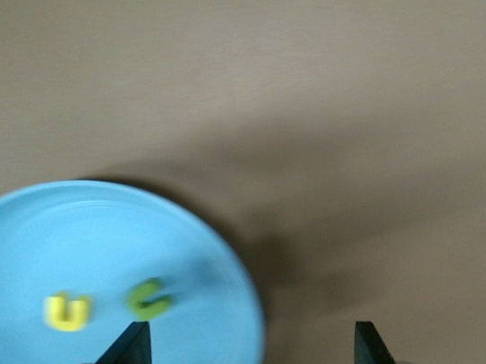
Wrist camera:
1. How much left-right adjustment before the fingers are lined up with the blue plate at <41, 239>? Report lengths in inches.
5.2 inches to the left.
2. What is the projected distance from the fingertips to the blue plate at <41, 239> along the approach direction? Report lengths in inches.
1.9 inches.
